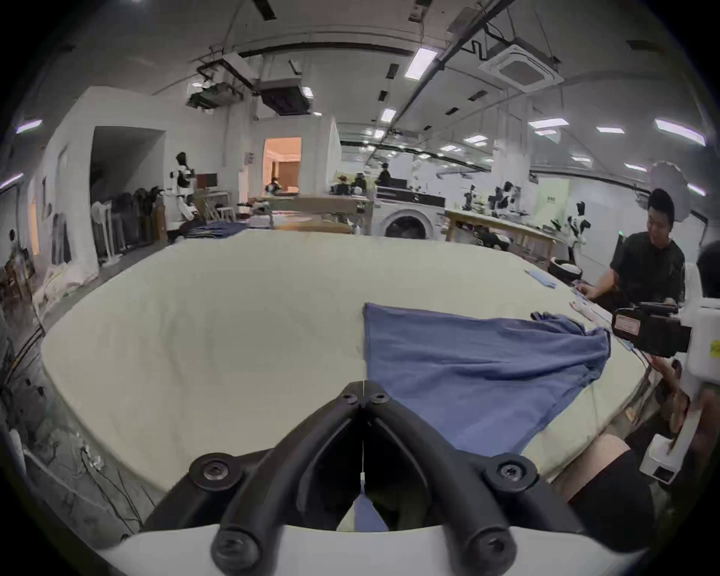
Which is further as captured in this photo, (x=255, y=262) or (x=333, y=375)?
(x=255, y=262)

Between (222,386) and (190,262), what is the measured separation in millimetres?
559

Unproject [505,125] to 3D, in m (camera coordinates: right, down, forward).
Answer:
(4.452, -5.022, 4.268)

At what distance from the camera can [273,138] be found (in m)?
4.927

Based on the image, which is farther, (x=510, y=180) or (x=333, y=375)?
(x=510, y=180)

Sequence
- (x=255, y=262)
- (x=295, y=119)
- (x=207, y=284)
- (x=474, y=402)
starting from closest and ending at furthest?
1. (x=474, y=402)
2. (x=207, y=284)
3. (x=255, y=262)
4. (x=295, y=119)

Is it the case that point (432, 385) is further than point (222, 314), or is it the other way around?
point (222, 314)

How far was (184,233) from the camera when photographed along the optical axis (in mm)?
2587

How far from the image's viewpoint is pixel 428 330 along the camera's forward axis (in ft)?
1.197

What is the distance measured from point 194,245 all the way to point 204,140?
555.3 cm

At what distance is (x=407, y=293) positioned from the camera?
518 millimetres

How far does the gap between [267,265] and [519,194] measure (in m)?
7.424

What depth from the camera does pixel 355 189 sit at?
2.806 meters

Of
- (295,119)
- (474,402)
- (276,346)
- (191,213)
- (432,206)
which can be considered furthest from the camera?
(295,119)

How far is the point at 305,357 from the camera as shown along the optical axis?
294mm

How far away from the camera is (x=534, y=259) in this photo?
3739 millimetres

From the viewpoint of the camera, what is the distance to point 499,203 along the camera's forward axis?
3.695 meters

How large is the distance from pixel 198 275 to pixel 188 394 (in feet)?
1.346

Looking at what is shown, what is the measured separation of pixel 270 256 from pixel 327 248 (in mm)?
225

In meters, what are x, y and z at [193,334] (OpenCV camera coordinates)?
(-0.289, 0.080, 0.293)

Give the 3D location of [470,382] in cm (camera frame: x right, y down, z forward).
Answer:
(15.5, 13.2, 25.7)

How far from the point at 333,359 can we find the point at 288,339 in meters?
0.084

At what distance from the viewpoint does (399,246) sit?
0.960 metres
